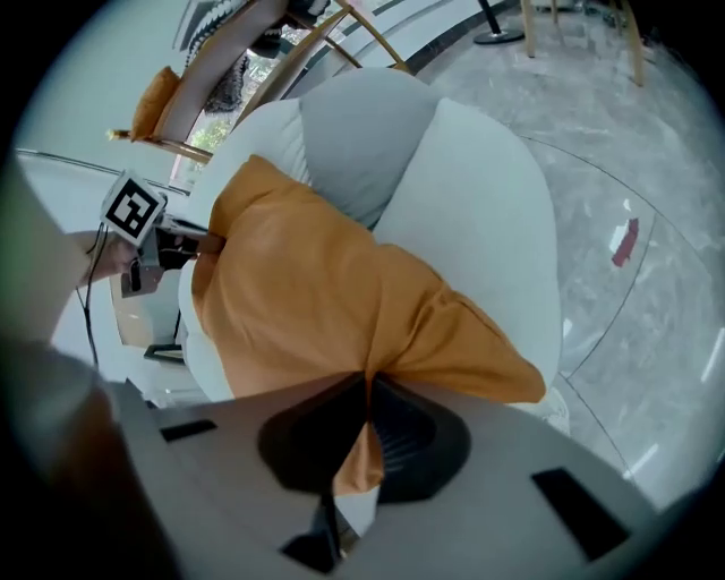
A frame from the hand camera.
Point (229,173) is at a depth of 26.7 cm.
